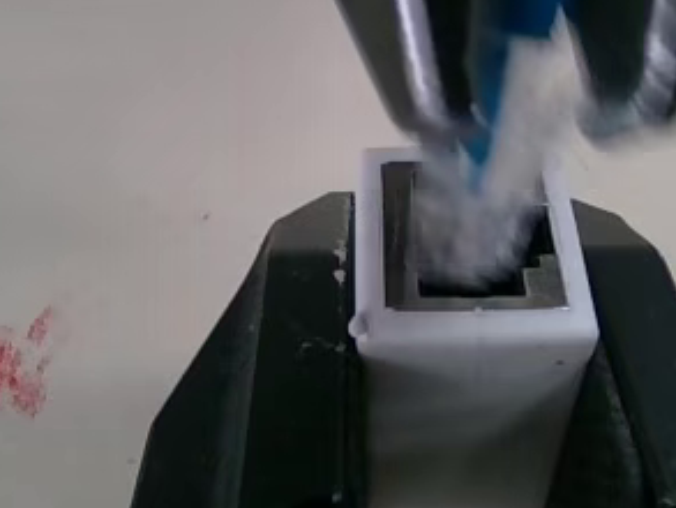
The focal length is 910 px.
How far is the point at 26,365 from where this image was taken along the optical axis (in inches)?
4.40

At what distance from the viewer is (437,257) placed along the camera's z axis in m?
0.07

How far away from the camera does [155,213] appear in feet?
0.40

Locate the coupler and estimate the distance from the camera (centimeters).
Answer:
(464, 396), 7.3 centimeters

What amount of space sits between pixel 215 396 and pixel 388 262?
18mm

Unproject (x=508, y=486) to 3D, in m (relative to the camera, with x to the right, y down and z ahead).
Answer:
(0.015, 0.020, 0.081)

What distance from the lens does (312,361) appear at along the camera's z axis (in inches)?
2.62

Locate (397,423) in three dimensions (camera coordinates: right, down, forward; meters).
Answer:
(0.005, 0.013, 0.075)

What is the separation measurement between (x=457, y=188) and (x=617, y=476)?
2.3 cm

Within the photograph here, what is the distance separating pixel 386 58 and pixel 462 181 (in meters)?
0.01

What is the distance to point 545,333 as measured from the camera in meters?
0.07

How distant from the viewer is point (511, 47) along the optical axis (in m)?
0.06

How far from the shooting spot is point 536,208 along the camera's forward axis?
0.07 metres

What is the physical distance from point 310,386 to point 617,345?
0.075ft

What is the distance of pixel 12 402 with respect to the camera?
10.9cm
